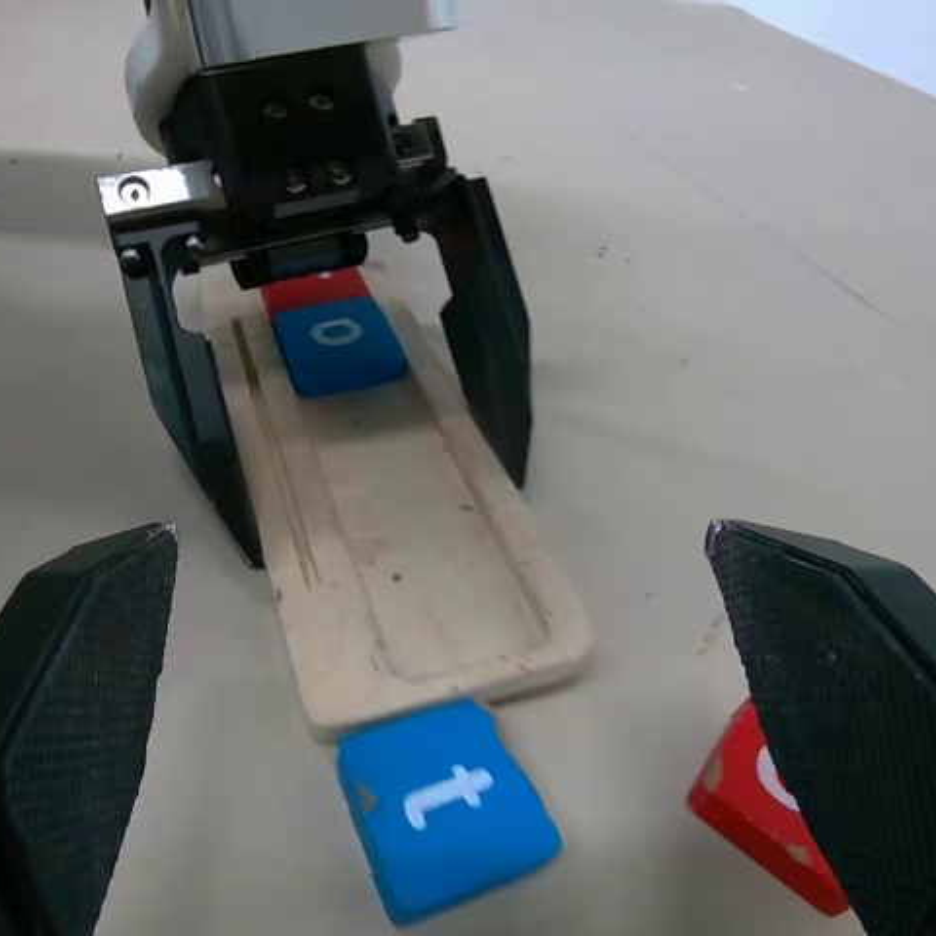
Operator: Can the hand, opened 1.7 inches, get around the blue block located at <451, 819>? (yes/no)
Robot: Yes.
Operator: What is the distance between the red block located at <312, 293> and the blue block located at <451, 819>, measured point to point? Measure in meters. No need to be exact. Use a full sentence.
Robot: Measured point to point, the red block located at <312, 293> and the blue block located at <451, 819> are 0.16 meters apart.
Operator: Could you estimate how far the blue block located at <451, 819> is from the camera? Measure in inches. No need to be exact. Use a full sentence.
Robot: The blue block located at <451, 819> is at a depth of 5 inches.
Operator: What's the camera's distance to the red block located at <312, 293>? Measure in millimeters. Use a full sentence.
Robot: Seen from the camera, the red block located at <312, 293> lies at a depth of 240 millimeters.
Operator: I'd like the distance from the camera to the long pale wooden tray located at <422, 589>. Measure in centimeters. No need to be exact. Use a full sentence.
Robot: The long pale wooden tray located at <422, 589> appears at a camera distance of 17 centimeters.
